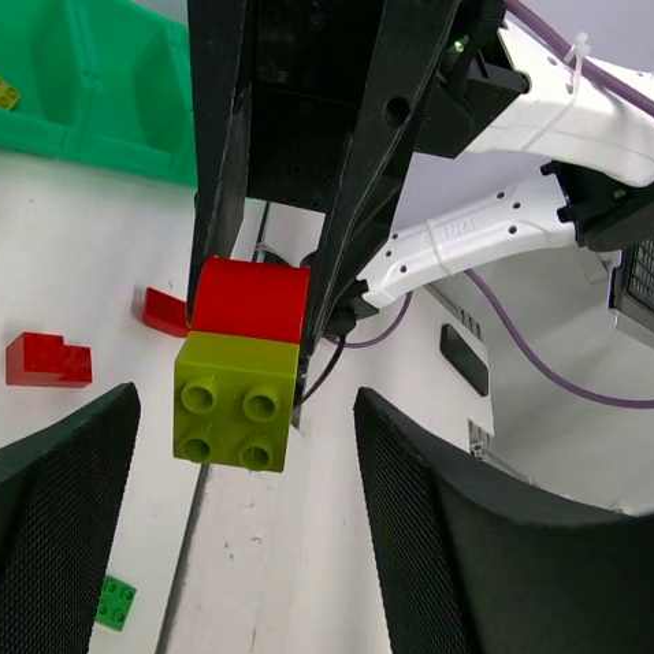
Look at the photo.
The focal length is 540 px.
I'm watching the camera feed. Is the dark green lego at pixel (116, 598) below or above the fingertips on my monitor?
below

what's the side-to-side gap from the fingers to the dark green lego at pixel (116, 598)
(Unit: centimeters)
left: 10.8 centimeters

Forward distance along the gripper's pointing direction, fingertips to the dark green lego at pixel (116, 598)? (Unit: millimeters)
19 millimeters

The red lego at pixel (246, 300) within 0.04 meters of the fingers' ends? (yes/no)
yes

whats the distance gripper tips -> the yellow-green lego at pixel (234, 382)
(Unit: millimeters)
19 millimeters

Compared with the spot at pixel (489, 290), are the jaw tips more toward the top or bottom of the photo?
bottom

